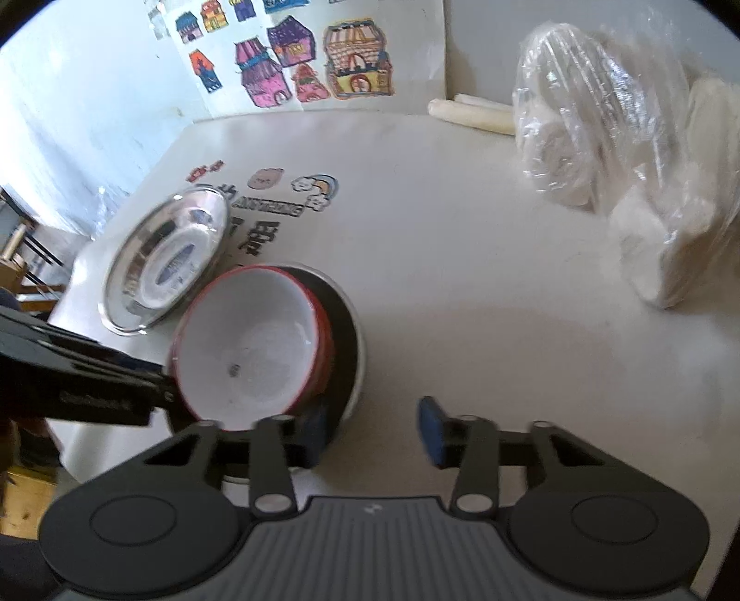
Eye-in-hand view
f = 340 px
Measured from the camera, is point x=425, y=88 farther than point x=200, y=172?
No

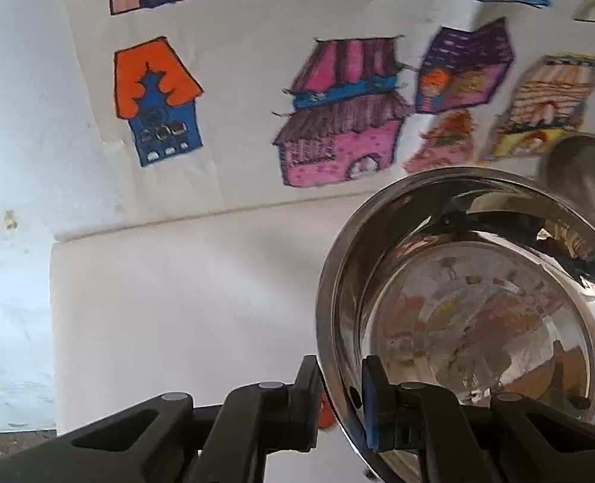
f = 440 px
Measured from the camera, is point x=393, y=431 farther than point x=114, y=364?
No

